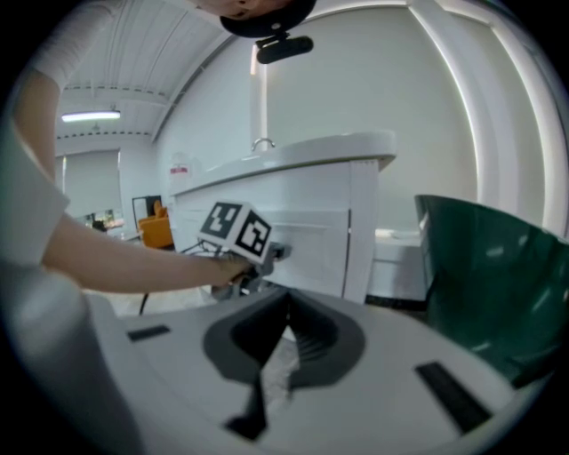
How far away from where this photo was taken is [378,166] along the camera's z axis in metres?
0.203

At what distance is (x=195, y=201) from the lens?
51.0cm

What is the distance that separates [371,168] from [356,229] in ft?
0.384

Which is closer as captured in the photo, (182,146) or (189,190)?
(189,190)

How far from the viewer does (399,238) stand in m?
0.636

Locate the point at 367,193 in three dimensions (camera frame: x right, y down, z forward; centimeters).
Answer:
(13.9, -5.6, 22.2)

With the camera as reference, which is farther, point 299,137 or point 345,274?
point 299,137

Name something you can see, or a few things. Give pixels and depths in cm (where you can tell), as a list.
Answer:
- dark green bin (484,267)
- faucet (263,139): 70.3 cm

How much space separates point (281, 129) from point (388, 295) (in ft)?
4.527

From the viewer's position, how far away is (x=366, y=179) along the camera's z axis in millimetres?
217

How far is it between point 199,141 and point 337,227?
1.732 meters

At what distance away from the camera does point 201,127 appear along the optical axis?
1.141 meters

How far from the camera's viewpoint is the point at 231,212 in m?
0.163

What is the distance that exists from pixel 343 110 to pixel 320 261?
37.63 inches

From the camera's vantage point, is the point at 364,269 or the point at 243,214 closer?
the point at 243,214

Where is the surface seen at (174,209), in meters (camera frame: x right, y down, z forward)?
(-1.210, -0.156, 1.134)

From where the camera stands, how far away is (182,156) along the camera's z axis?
1201 millimetres

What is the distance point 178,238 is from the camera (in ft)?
4.040
